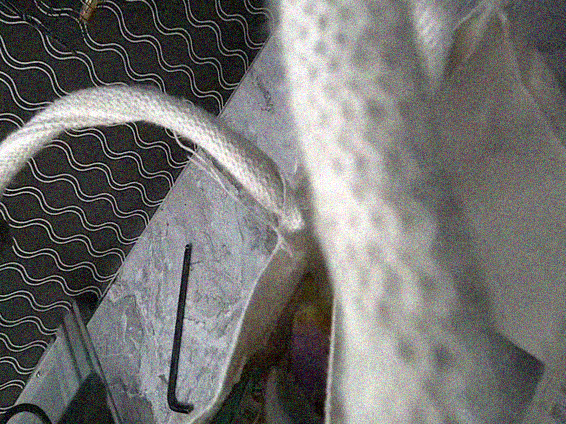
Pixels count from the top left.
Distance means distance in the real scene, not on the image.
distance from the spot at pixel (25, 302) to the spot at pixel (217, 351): 368 millimetres
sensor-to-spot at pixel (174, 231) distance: 630 millimetres
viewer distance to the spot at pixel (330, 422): 75 millimetres
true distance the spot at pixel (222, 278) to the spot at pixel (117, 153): 267 millimetres
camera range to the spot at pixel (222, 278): 551 millimetres
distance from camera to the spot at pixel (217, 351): 519 millimetres
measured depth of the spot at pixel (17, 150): 168 millimetres
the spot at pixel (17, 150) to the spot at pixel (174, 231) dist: 468 millimetres
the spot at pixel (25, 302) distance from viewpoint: 637 millimetres
